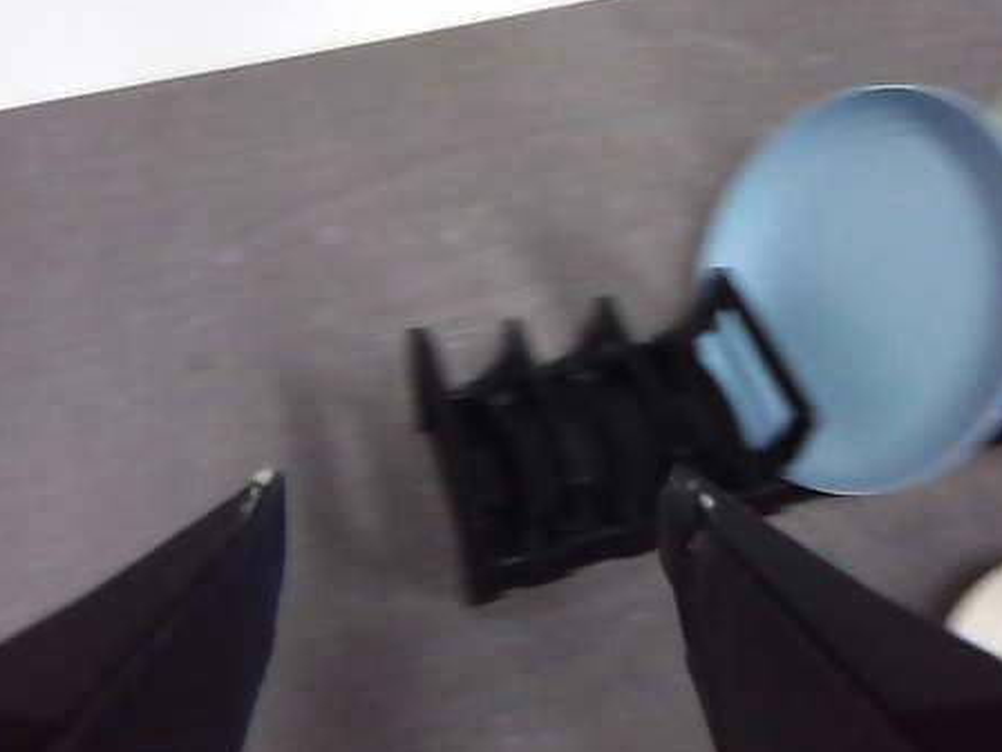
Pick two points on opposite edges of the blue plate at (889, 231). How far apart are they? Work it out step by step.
Actual size ~ 19.3 cm
Edge pixels: (819, 105), (968, 453)
Apparent size = sqrt((968 - 819)**2 + (453 - 105)**2) = 379 px
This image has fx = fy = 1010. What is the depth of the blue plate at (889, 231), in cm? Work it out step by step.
Depth = focal length * actual size / apparent size = 1010 * 19.3 / 379 = 51.4 cm
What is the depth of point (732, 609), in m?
0.106
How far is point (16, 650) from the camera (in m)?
0.086
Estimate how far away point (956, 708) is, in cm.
7.1
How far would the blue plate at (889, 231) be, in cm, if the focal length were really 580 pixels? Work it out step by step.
Depth = focal length * actual size / apparent size = 580 * 19.3 / 379 = 29.5 cm
